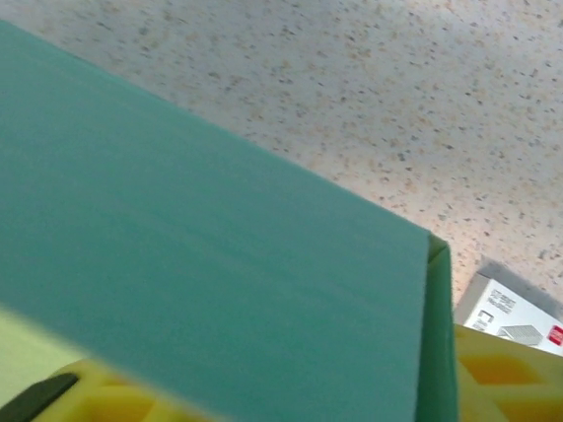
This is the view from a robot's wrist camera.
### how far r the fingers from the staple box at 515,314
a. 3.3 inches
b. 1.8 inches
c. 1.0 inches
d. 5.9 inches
d.

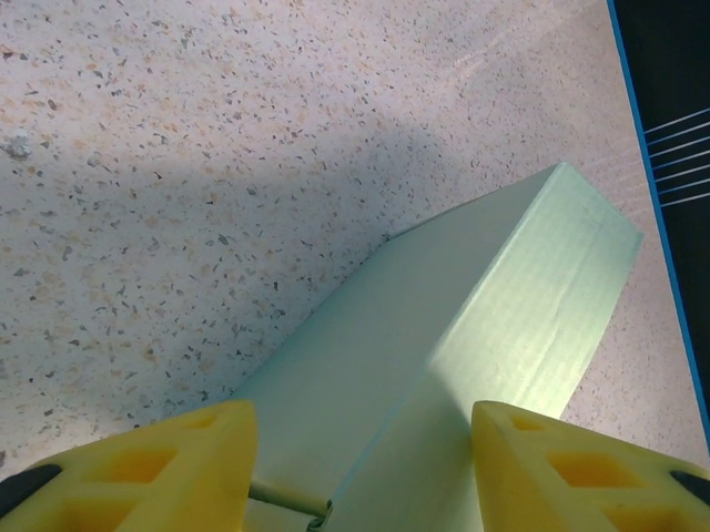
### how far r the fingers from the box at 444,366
0.9 inches

